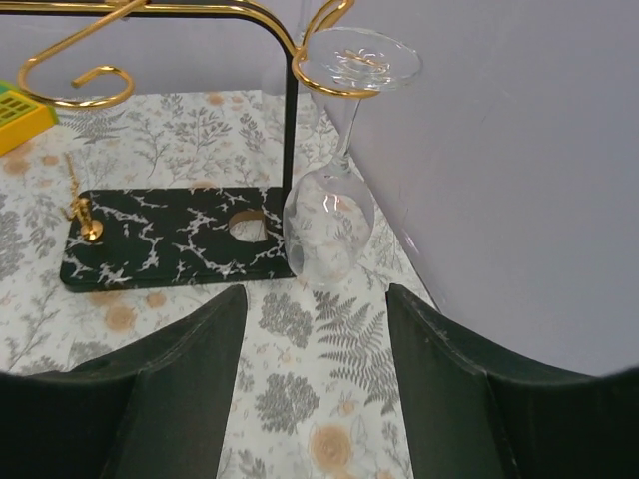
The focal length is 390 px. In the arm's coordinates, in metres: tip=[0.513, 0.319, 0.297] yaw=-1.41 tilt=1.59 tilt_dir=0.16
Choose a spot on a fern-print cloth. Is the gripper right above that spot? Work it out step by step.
Fern-print cloth: pixel (316, 413)
Going straight down, the gripper lands at: (263, 459)
Offset right in the picture: about 0.047 m
Offset up in the picture: about 0.043 m
Picture right, in the arm's axes = (cos(yaw), sin(yaw)) = (cos(-1.41), sin(-1.41)) = (0.160, -0.987)
Picture up, in the arm's axes = (-sin(yaw), cos(yaw)) = (0.987, 0.160)
Move = offset right * picture right + offset up * picture up = 0.047 * (0.160, -0.987) + 0.043 * (0.987, 0.160) = (0.050, -0.040) m
Target = tip + move = (0.513, 0.319) + (0.050, -0.040) = (0.563, 0.279) m
Distance to move = sqrt(0.050^2 + (-0.040)^2) = 0.064 m
Lined up (within 0.02 m)? 0.064 >= 0.02, so no
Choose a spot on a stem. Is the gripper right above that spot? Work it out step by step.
Stem: pixel (340, 160)
Going straight down, the gripper lands at: (263, 459)
Offset right in the picture: about 0.027 m
Offset up in the picture: about 0.158 m
Picture right, in the arm's axes = (cos(yaw), sin(yaw)) = (cos(-1.41), sin(-1.41)) = (0.160, -0.987)
Picture up, in the arm's axes = (-sin(yaw), cos(yaw)) = (0.987, 0.160)
Move = offset right * picture right + offset up * picture up = 0.027 * (0.160, -0.987) + 0.158 * (0.987, 0.160) = (0.160, -0.001) m
Target = tip + move = (0.513, 0.319) + (0.160, -0.001) = (0.673, 0.318) m
Distance to move = sqrt(0.160^2 + (-0.001)^2) = 0.160 m
Lined up (within 0.02 m)? 0.160 >= 0.02, so no
